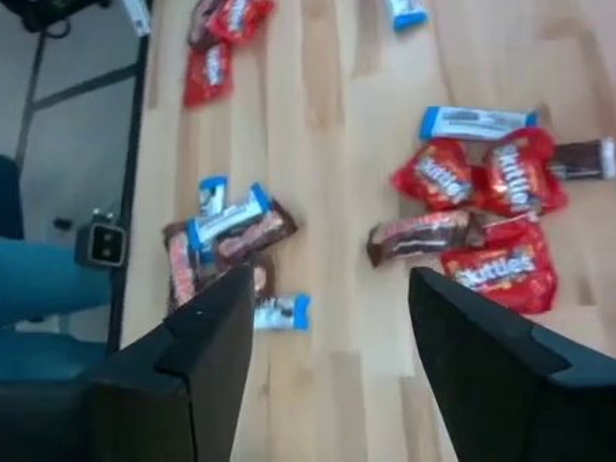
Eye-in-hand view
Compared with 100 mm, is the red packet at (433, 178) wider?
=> No
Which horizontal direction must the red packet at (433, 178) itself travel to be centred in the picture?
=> left
